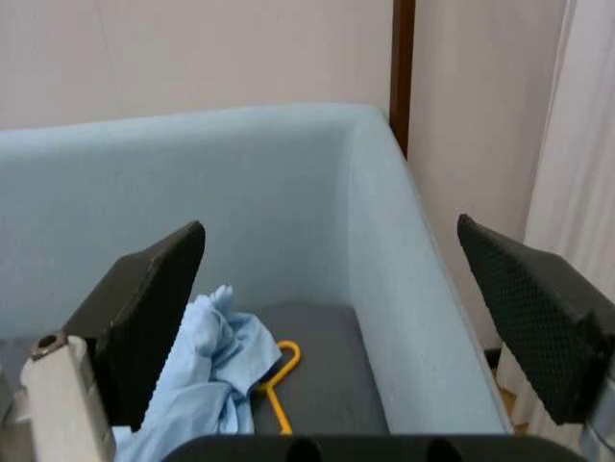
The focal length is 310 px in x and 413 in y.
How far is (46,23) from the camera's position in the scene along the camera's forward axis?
2.257ft

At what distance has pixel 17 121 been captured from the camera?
756 millimetres

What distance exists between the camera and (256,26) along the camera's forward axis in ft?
2.310

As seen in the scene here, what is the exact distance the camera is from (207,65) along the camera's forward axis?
0.722 meters

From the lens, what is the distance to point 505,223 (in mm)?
844

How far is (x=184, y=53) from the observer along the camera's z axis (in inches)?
28.05

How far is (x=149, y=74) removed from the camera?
28.46 inches

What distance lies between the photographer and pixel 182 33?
70.0cm
